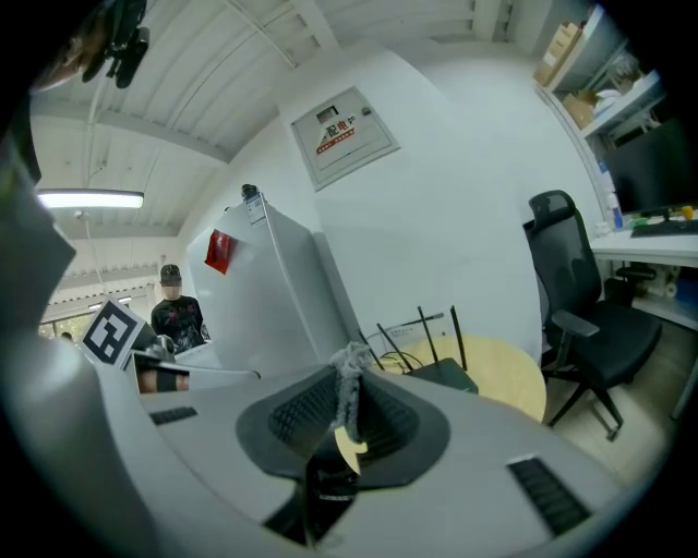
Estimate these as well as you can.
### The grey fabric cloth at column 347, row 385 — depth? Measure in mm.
99

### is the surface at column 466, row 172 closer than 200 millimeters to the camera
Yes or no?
No

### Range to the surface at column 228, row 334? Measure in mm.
605

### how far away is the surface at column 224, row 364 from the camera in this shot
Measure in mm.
626

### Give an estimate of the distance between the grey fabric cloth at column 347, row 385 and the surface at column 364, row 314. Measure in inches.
28.9

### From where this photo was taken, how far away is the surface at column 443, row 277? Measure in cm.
68.4

